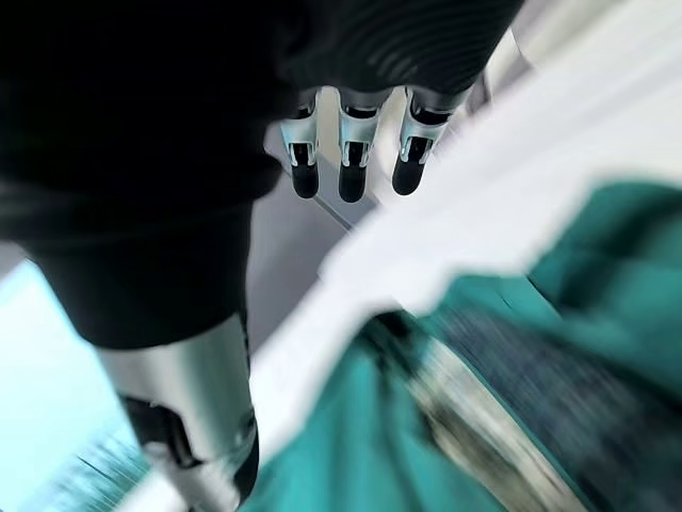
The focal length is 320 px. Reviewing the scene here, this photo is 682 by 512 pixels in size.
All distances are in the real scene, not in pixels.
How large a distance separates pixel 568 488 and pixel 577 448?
0.045 feet

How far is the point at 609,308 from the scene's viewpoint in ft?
0.44

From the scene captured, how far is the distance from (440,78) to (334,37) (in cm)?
2.9

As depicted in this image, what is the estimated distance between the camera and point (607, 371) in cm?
10.9

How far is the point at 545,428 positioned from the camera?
0.12 m

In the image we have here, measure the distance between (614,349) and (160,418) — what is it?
145 millimetres

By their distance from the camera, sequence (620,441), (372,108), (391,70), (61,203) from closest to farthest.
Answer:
(61,203) < (391,70) < (620,441) < (372,108)

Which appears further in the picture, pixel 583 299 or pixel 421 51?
pixel 583 299

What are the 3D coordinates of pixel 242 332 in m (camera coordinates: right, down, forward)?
(-0.020, 0.014, 0.072)

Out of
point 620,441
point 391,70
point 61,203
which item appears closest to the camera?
point 61,203

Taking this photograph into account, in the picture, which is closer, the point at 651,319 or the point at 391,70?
the point at 391,70

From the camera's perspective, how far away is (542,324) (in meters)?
0.15

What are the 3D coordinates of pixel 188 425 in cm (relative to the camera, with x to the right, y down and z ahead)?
(-3.0, 3.3, 6.8)

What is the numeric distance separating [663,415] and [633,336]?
0.04 metres

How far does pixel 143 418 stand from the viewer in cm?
6.6

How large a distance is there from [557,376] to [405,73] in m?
0.12

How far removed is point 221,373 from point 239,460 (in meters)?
0.02

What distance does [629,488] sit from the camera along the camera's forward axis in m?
0.09

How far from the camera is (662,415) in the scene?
90 mm

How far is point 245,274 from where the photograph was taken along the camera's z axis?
0.221 feet

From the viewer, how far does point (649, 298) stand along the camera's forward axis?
0.408ft

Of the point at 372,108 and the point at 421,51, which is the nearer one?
the point at 421,51

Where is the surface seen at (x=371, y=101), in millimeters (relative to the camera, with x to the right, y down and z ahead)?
(14, -62, 119)
